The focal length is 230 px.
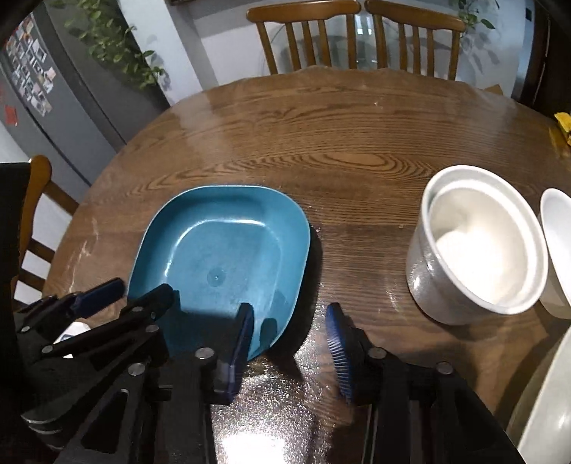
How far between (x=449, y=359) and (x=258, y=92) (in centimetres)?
39.5

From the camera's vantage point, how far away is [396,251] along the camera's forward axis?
0.15 metres

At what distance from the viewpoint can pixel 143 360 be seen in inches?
2.91

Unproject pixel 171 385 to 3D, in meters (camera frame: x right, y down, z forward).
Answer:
(-0.039, 0.050, 0.059)

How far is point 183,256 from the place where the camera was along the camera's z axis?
6.76 inches

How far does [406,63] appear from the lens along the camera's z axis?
700 mm

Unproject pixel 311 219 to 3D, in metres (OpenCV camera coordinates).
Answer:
(0.019, -0.010, 0.175)

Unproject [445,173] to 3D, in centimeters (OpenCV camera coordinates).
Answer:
(8.5, -3.3, 10.1)

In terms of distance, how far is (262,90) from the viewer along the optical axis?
320 mm

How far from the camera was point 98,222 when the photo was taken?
0.24 m

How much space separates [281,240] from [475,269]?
0.446 ft

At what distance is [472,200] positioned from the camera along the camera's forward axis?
104 millimetres

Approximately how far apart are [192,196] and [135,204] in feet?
0.40

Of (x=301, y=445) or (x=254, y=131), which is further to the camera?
(x=254, y=131)

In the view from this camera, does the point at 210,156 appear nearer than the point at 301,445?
No

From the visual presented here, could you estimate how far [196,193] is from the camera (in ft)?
0.57

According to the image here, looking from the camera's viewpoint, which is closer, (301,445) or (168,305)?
(301,445)

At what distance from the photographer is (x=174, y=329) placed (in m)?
0.14

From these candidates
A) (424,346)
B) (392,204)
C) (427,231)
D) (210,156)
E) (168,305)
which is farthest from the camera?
(210,156)

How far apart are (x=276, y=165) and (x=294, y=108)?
11.3 centimetres

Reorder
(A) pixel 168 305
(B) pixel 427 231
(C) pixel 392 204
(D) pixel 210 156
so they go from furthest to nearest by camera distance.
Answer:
(D) pixel 210 156, (C) pixel 392 204, (A) pixel 168 305, (B) pixel 427 231

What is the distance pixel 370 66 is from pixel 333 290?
1145mm

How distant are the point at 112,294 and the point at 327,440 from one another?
18.5cm
